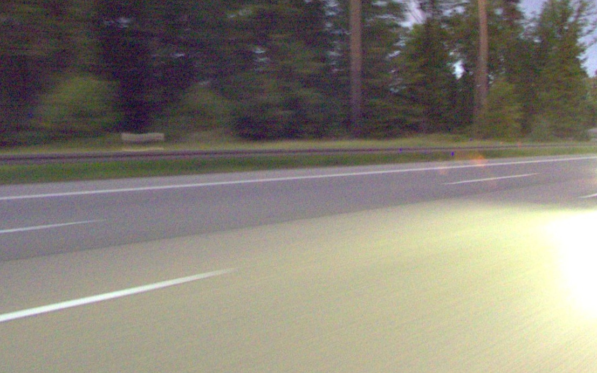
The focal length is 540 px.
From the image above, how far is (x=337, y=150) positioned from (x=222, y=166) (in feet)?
20.7

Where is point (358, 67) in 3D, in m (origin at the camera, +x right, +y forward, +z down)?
(5.87, 52.23, -11.18)

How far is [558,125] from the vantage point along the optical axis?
81453 millimetres

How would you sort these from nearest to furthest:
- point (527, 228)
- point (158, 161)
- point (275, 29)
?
point (527, 228) → point (158, 161) → point (275, 29)

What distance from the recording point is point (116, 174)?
53.7 feet

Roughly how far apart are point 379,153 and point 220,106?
13127 millimetres

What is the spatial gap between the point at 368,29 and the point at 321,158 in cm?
3774

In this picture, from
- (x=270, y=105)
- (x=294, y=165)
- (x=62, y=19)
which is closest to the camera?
(x=294, y=165)

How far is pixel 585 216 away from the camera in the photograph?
33.5ft

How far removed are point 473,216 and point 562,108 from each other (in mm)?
81292

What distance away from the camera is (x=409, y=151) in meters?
29.6

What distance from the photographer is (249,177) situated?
56.2ft

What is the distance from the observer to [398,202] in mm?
11608

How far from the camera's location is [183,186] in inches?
551

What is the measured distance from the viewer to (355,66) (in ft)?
171

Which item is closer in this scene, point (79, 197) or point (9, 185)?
point (79, 197)

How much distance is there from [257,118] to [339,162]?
1628cm

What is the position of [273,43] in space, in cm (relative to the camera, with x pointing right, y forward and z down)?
(-203, 4220, -1101)

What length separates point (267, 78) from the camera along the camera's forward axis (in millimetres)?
40162

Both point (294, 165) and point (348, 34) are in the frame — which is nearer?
point (294, 165)

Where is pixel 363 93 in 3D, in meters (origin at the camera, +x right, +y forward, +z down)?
(7.50, 62.20, -10.38)

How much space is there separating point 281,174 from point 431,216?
8885mm

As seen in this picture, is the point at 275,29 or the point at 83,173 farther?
the point at 275,29
